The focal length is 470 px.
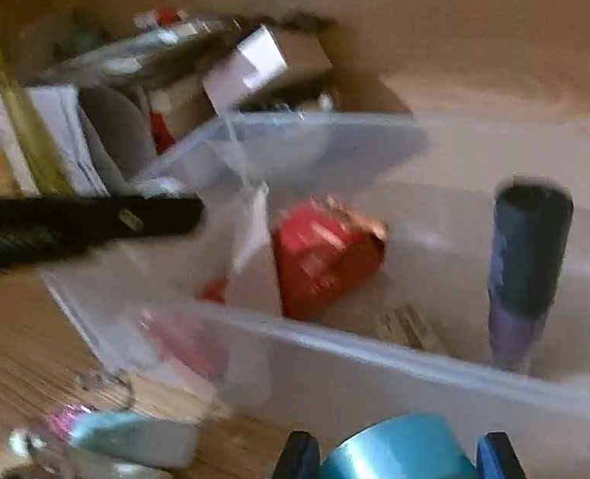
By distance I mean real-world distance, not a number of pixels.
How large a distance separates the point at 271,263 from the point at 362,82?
0.20m

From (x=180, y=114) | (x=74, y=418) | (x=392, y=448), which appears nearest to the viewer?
(x=392, y=448)

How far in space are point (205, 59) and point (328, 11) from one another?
10.5cm

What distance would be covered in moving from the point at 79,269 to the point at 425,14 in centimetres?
28.4

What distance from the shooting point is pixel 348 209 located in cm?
27.0

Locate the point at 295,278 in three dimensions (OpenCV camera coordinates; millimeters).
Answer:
(0, 20, 245)

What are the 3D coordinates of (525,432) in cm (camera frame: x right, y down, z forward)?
(6.5, 5.4, 11.6)

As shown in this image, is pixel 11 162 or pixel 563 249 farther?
pixel 11 162

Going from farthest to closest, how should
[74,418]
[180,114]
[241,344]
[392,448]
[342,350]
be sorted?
[180,114] > [74,418] > [241,344] > [342,350] > [392,448]

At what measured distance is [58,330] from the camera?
302 millimetres

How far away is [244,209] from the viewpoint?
0.33 m

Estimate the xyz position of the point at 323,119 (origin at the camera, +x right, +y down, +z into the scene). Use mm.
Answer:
(15, -71, 275)

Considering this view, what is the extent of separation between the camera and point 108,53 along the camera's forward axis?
0.35 meters

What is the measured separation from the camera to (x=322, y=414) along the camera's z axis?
16.8 cm

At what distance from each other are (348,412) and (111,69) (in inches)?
11.18

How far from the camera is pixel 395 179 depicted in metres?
0.27

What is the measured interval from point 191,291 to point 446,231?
0.16 m

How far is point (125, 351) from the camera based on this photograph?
0.755 ft

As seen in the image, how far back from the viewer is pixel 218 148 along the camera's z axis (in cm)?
30.6

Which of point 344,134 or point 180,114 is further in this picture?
point 180,114

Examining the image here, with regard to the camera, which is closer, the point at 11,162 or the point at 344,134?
the point at 344,134

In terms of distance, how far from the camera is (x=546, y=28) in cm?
27.6

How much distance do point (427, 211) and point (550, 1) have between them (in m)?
0.18
